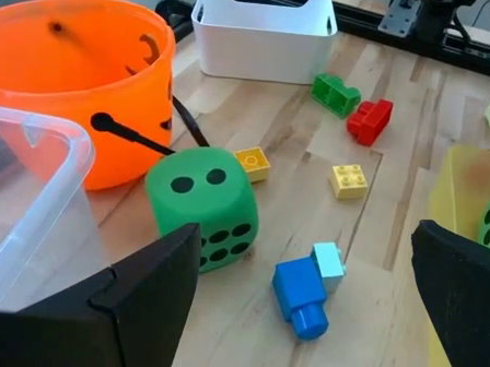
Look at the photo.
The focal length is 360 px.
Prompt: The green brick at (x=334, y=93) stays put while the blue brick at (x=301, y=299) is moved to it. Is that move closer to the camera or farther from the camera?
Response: farther

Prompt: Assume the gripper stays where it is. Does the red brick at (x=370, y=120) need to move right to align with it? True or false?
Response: false

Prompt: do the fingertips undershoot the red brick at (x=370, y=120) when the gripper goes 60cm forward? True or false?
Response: false

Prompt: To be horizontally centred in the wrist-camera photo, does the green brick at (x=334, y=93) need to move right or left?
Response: left

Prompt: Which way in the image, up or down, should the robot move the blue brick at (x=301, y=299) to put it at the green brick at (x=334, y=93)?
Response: up

